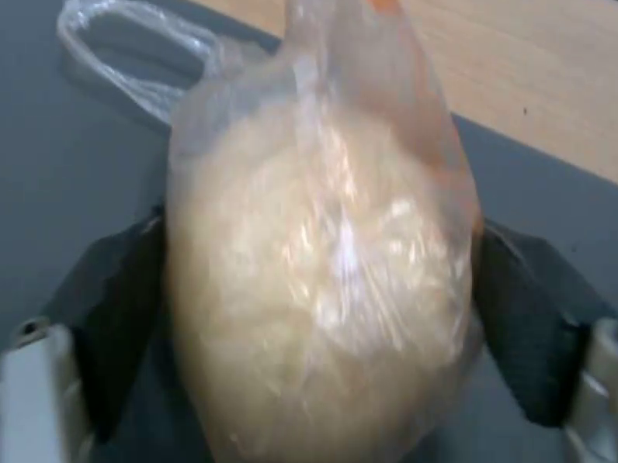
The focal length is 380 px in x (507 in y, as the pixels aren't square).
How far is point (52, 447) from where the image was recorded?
0.192 feet

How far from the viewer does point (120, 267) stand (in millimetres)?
91

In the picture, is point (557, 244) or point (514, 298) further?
point (557, 244)

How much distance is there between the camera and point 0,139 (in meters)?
0.122

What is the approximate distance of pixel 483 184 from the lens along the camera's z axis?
0.575 ft

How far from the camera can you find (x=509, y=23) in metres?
0.281

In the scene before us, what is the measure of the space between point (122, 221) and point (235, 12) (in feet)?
0.379

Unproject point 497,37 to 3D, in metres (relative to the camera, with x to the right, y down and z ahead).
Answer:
(0.129, -0.100, 0.263)

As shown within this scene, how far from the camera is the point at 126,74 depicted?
15.3cm

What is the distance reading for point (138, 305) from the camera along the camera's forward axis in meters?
0.099

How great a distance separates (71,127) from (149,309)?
6.7cm

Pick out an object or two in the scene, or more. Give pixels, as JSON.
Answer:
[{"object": "bagged ball", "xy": [317, 267]}]

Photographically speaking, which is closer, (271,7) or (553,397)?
(553,397)

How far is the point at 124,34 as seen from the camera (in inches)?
6.47

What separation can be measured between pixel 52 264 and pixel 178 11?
4.62 inches

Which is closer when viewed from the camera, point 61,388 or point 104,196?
point 61,388

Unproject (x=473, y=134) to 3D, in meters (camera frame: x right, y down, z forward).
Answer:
(0.082, -0.037, 0.193)

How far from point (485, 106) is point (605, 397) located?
15.7 cm
